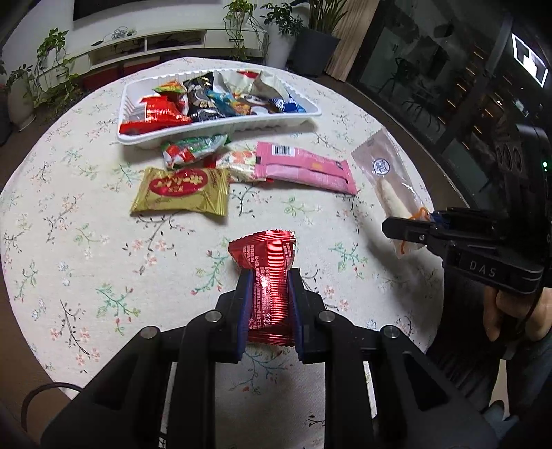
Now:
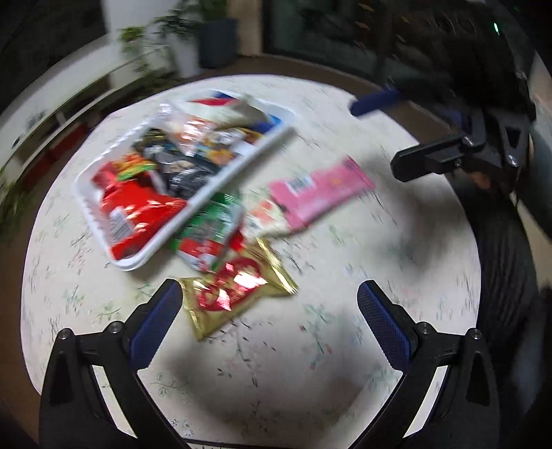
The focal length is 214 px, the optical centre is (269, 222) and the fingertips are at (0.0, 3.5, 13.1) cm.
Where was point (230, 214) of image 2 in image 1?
[214, 141]
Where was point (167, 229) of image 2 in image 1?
[166, 131]
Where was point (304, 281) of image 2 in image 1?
[238, 221]
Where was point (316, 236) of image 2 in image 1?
[274, 196]
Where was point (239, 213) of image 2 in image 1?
[222, 146]
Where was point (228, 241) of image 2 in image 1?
[200, 159]
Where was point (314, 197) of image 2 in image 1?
[288, 164]
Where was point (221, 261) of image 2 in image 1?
[185, 167]
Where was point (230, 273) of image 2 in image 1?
[185, 175]
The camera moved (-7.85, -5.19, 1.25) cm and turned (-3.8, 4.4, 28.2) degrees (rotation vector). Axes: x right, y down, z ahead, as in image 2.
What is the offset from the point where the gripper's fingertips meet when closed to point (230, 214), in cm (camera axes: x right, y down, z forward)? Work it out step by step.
Match in image 1: (214, 141)
Lens distortion: too large to triangulate
Depth by eye ≈ 19.6 cm
Right of the camera = (x − centre x) × depth ÷ focal length = (230 − 269) × 19.6 ÷ 214 = -3.6 cm
Down from the camera = (y − centre y) × depth ÷ focal length = (214 − 222) × 19.6 ÷ 214 = -0.7 cm
From the fingertips = (right, down, depth) − fingertips = (-3.6, -0.7, 19.6) − (0.0, 3.5, 13.1) = (-3.6, -4.2, 6.5) cm
If I closed now, would that point be between the fingertips? no
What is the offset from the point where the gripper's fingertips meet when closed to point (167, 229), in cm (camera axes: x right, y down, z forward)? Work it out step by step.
Match in image 1: (166, 131)
Lens distortion: too large to triangulate
Depth by eye ≈ 17.9 cm
Right of the camera ≈ -9.2 cm
Down from the camera ≈ 0.7 cm
From the fingertips = (right, down, depth) − fingertips = (-9.2, 0.7, 17.9) − (0.0, 3.5, 13.1) = (-9.2, -2.8, 4.8) cm
If I closed now, would that point be between the fingertips? no
